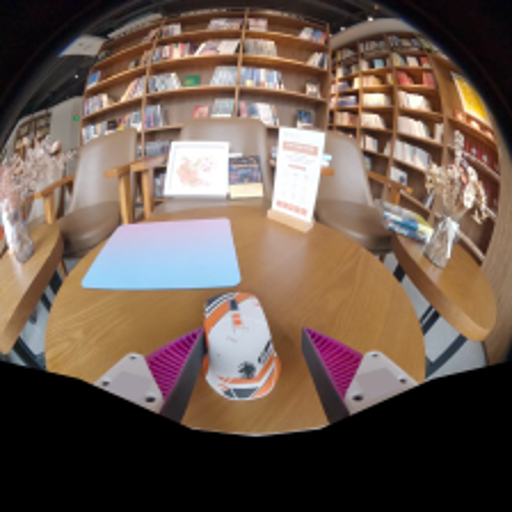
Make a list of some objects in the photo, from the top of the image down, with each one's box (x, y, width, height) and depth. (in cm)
- dark book: [297, 110, 16, 18]; 160.5 cm
- brown leather chair: [133, 119, 139, 100]; 88.1 cm
- white sign with wooden base: [267, 128, 58, 105]; 35.8 cm
- brown leather chair: [315, 133, 76, 123]; 97.8 cm
- white framed picture: [165, 142, 64, 55]; 81.9 cm
- dark book: [229, 155, 34, 44]; 85.2 cm
- pink blue mouse pad: [82, 217, 158, 73]; 32.1 cm
- white orange computer mouse: [203, 293, 78, 107]; 12.9 cm

